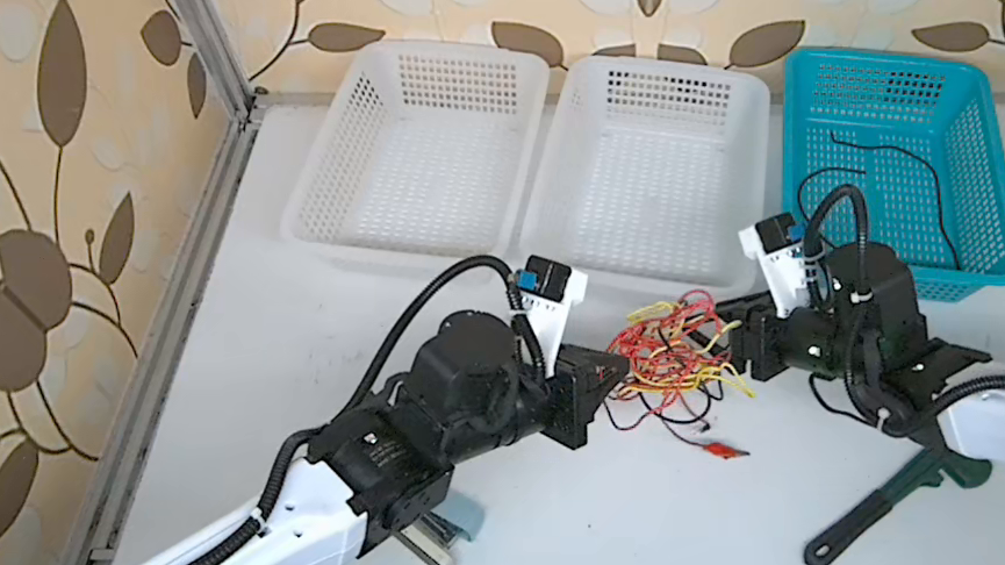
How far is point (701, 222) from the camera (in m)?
1.08
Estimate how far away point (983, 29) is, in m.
1.16
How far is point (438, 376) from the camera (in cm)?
57.7
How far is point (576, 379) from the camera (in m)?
0.66
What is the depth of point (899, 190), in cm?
112.1
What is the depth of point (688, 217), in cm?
109.4
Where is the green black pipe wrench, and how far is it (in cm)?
(818, 549), 83.2 cm
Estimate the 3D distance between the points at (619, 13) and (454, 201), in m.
0.33
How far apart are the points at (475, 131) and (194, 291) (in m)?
0.41
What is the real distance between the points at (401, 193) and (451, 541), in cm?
46.2
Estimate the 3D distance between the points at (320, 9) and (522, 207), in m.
0.42
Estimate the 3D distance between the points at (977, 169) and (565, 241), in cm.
51.7
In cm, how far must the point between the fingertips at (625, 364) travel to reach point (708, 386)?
7.6
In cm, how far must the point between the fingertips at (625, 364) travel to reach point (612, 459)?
18.7
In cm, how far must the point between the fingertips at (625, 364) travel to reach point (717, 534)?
22.4
